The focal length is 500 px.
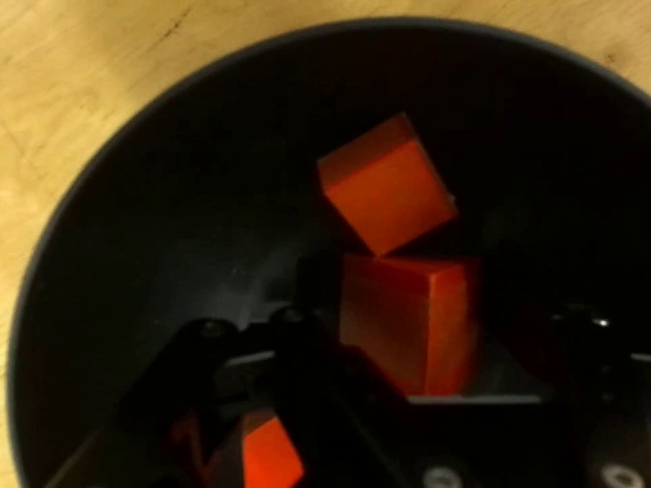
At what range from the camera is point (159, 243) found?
145 mm

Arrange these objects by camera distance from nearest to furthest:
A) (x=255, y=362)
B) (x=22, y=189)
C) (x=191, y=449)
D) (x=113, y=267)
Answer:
(x=191, y=449) < (x=255, y=362) < (x=113, y=267) < (x=22, y=189)

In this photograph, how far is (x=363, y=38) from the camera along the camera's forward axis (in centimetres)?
9.9

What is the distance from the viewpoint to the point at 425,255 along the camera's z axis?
0.528ft

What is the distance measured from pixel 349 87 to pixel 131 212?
0.212 ft

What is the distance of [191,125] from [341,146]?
48 mm

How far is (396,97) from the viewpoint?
0.126 metres

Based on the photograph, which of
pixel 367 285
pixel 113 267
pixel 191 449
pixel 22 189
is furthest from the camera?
pixel 22 189

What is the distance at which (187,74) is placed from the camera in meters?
0.169

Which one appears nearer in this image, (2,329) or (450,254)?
(450,254)

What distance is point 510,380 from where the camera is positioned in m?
0.167

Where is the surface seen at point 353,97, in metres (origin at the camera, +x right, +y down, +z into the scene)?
(0.007, -0.037, 0.126)

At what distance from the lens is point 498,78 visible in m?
0.107

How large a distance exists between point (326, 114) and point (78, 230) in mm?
69

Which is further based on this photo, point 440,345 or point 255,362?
point 440,345

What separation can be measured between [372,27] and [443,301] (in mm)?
77

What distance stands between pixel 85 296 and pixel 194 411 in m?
0.058

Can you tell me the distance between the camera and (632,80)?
0.511 ft

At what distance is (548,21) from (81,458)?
0.551 ft

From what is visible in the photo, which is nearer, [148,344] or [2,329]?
[148,344]

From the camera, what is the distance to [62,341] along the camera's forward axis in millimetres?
127

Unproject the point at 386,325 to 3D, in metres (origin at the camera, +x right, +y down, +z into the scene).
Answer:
(0.018, 0.025, 0.150)

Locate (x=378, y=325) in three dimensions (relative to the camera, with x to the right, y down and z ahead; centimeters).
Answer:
(1.6, 2.5, 15.3)
